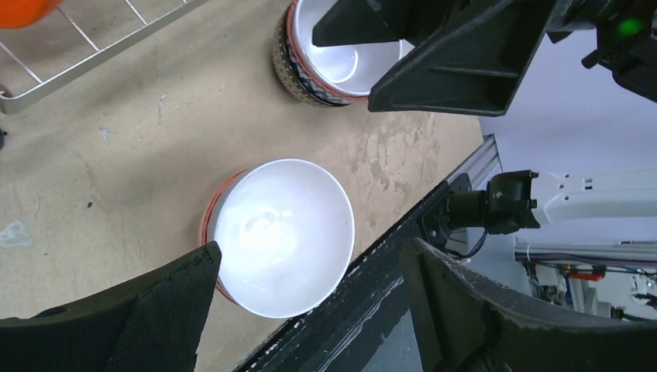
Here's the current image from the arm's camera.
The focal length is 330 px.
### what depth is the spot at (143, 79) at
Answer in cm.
26.5

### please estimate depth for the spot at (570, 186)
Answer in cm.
44.1

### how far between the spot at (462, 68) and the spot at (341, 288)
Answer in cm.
29.6

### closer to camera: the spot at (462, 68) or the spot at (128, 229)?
spot at (462, 68)

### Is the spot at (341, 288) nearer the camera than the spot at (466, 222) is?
yes

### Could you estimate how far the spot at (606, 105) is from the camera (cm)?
62.2

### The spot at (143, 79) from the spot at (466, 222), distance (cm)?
49.3

